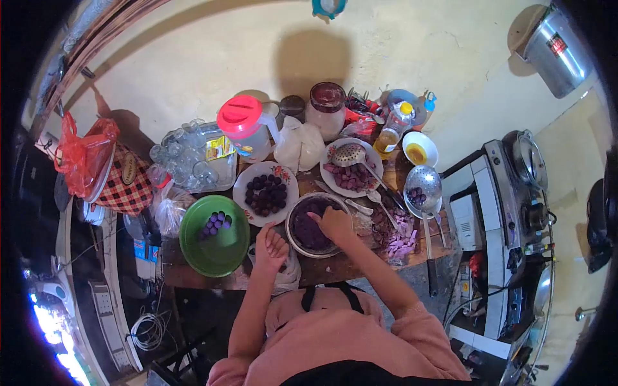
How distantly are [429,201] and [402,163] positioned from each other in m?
0.17

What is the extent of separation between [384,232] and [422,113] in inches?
17.30

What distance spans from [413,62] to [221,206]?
77.4cm

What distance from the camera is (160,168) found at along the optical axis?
1.739ft

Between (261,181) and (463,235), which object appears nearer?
(261,181)

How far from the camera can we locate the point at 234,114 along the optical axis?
45.1 centimetres

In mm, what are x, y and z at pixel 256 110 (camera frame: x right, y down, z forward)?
(-156, -215, 459)

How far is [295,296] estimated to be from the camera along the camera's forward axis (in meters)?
0.48

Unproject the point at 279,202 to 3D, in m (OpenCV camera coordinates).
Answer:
(-0.116, 0.027, 0.601)

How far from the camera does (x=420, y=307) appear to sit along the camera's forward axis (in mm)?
307

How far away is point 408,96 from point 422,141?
0.599 feet

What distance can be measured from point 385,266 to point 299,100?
551 mm

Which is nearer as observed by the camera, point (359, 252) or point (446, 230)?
point (359, 252)

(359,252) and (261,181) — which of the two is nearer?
(359,252)

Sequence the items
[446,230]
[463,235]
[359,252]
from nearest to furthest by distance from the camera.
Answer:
[359,252]
[446,230]
[463,235]

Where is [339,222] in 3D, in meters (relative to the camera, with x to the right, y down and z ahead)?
(0.055, 0.068, 0.477)

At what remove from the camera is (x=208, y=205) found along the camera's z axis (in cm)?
57.8

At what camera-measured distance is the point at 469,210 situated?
1.23 meters

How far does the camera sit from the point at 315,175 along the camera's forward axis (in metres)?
0.65

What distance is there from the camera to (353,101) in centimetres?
61.4

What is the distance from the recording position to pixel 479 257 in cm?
116.6

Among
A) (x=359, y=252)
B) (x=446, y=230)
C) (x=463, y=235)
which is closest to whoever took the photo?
(x=359, y=252)

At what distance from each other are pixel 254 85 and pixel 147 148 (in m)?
0.56
